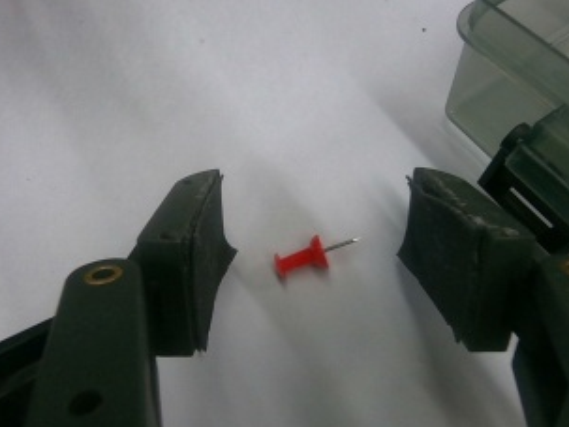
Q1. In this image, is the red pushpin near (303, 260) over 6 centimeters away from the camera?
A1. Yes.

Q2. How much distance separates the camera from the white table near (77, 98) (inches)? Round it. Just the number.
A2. 6

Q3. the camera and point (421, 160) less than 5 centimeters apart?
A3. No.

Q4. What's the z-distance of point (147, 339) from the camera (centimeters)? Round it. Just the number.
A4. 6

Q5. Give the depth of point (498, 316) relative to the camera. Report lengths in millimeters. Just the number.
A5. 72

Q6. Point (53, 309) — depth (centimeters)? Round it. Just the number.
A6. 11

